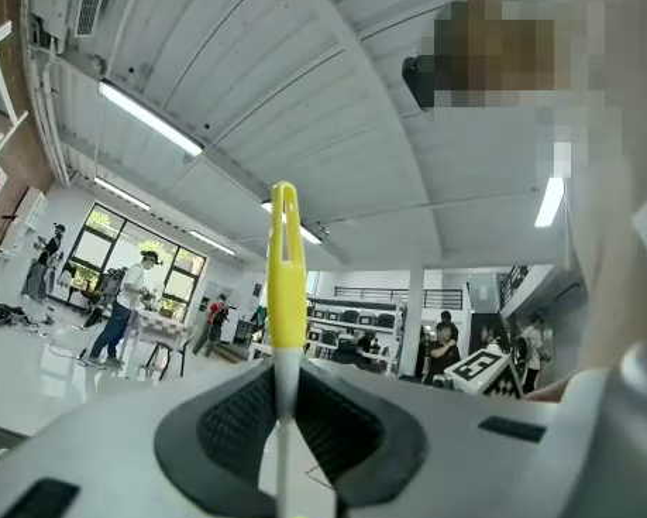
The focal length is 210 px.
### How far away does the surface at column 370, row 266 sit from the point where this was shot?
I'd say 450.4 cm.

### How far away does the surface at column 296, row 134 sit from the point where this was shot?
I'd say 200.7 cm.

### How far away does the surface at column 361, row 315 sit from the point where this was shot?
I'd say 367.9 cm.

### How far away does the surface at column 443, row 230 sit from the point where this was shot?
I'd say 315.3 cm.

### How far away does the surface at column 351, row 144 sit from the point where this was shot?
I'd say 204.6 cm.

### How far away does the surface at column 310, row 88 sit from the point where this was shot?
I'd say 151.7 cm.

